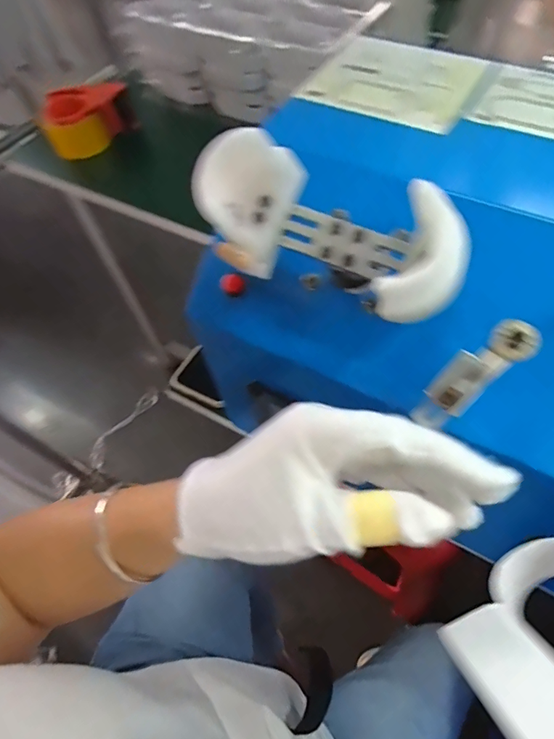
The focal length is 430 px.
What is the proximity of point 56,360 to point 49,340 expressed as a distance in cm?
7.3

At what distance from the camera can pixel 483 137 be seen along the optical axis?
12.58 inches

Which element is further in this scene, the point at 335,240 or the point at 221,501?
the point at 335,240

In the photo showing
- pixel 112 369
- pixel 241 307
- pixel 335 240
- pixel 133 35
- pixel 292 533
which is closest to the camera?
pixel 292 533

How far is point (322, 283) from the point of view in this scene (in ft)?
0.988

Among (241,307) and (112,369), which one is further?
(112,369)

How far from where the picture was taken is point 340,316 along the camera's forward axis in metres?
0.304

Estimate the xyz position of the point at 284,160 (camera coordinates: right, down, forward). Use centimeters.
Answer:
(0.5, -11.7, 25.0)

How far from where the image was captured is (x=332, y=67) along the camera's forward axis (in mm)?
377

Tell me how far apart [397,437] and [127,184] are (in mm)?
957

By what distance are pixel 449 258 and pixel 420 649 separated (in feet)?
1.857

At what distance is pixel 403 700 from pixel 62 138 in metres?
1.047

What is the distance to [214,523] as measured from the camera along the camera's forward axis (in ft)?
0.627

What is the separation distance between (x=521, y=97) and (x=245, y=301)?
262 mm

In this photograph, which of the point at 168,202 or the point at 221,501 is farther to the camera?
the point at 168,202

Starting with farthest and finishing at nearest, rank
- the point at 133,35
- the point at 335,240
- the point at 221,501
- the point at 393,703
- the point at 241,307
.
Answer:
1. the point at 133,35
2. the point at 393,703
3. the point at 241,307
4. the point at 335,240
5. the point at 221,501

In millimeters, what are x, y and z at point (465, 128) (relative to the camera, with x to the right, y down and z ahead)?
(139, -176, 318)

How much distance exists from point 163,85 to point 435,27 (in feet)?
1.862

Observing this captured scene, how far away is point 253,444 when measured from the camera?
0.195 m

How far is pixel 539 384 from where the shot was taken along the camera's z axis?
256 millimetres

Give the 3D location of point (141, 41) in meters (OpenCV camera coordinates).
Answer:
(-0.267, -0.651, 0.910)

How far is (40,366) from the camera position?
156.2 centimetres

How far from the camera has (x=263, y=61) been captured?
795 millimetres
